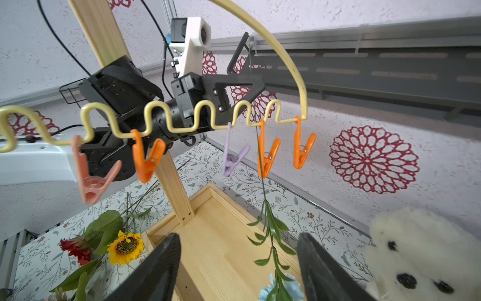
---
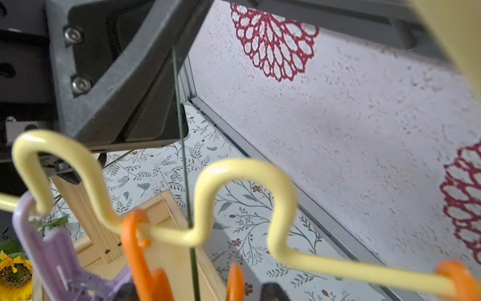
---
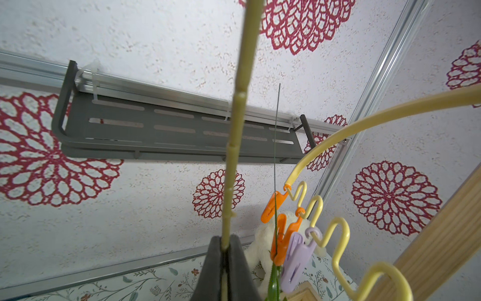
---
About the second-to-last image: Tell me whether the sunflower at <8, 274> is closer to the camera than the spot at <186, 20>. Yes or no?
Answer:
No.
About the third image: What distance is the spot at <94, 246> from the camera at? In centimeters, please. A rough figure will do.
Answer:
40
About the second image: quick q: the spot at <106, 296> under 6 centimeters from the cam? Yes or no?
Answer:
No.
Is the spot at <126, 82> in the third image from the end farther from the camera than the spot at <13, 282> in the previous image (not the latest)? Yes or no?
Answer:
No.
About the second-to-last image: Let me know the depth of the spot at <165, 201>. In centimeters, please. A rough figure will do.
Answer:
50
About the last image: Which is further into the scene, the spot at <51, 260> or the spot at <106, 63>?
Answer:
spot at <51, 260>
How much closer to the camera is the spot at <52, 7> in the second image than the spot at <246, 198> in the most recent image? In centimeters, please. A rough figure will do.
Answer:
45
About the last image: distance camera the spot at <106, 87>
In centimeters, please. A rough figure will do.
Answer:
26
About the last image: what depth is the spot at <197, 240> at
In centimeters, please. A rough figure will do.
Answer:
53
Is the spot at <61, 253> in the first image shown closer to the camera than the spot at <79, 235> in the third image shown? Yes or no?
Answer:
No.
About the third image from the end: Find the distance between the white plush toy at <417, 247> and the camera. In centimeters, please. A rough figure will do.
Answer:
22
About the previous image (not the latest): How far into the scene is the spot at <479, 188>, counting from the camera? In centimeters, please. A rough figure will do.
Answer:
31
